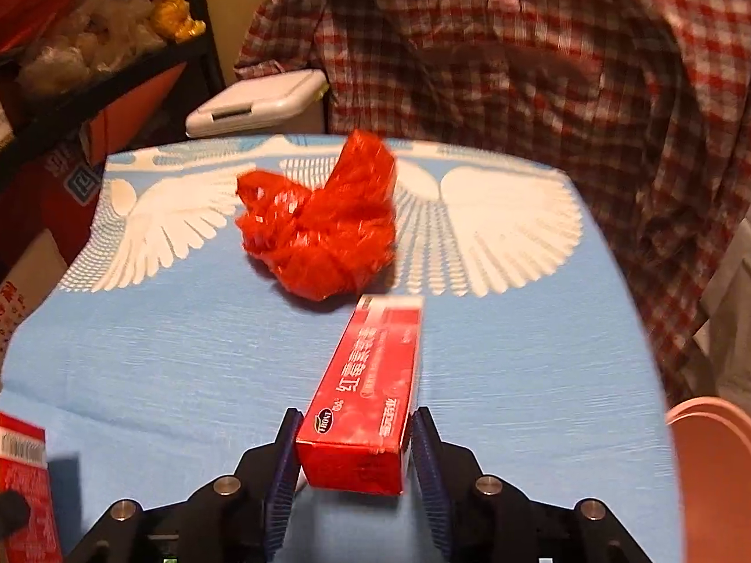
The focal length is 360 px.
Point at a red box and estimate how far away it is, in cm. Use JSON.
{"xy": [366, 405], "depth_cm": 11.6}
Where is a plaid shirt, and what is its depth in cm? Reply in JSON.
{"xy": [560, 86], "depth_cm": 34.9}
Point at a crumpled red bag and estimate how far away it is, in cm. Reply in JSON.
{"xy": [322, 231], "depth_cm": 18.8}
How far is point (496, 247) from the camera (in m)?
0.239
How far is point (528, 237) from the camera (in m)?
0.243
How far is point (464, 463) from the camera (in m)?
0.088
